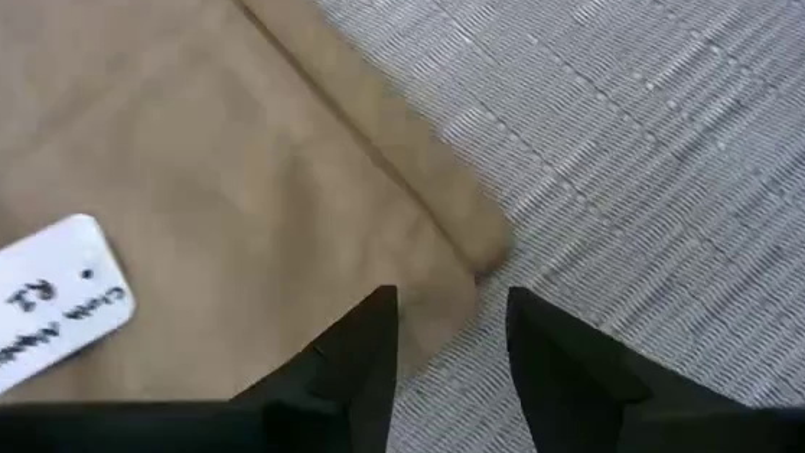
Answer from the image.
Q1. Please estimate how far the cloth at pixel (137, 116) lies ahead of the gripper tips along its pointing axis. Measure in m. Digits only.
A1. 0.043

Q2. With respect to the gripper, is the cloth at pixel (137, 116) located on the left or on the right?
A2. left

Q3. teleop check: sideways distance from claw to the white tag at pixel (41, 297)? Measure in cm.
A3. left: 11.1

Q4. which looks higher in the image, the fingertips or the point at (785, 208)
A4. The point at (785, 208)

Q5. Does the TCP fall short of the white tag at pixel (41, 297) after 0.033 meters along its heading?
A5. No

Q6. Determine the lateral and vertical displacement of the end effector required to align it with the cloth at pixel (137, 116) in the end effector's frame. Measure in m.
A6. left: 0.090, up: 0.038

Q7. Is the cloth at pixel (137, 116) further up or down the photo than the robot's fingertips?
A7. Up

